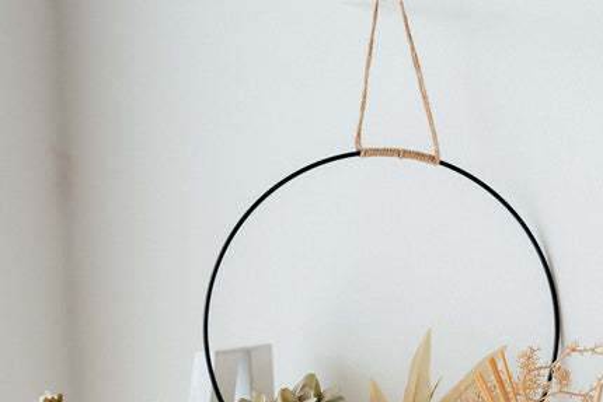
Guess how far the black metal ring is from the lens.
Answer: 110.2 cm.
Not the pixel distance, the real one: how far is the point at [35, 65] from the black metal ring located at [340, 158]?
Answer: 30.7 cm.
I'd like the distance from the camera to the point at [35, 65].
Answer: 123.3 cm.
At what distance from the camera does the point at [403, 77] appear?
Answer: 111.0 cm.
Does the point at [469, 335] fall at a range of less than 180 cm from the camera?
Answer: Yes.
